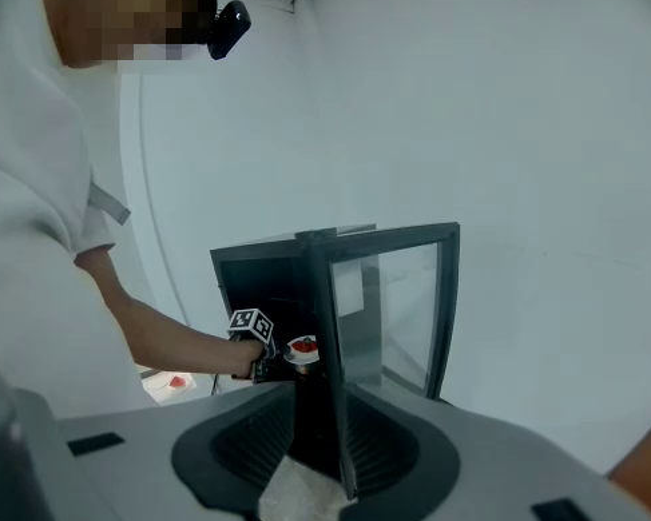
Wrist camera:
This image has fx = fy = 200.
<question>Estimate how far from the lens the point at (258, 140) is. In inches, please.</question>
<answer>Maybe 37.6 inches.</answer>
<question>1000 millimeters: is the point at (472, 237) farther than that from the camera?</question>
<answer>no</answer>
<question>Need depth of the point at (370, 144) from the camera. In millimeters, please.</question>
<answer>Somewhere near 917 millimeters.</answer>
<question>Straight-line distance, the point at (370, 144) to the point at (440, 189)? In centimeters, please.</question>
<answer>Approximately 40.6 centimeters.</answer>
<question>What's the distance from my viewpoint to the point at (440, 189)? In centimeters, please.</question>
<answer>72.2 centimeters, roughly.</answer>
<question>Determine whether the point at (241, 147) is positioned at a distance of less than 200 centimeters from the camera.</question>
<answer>yes</answer>
